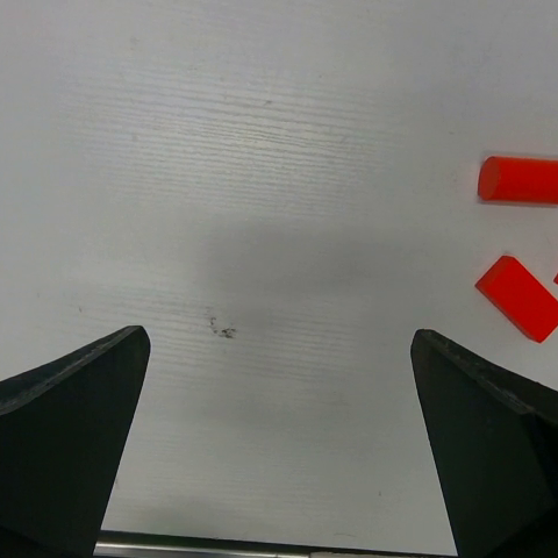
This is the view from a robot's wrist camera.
Work out the vector from the gripper's fingertips to the red cylinder, giving x, y, z in centimeters along the camera axes x right, y down, z forward.
(11.6, -7.3, 8.6)
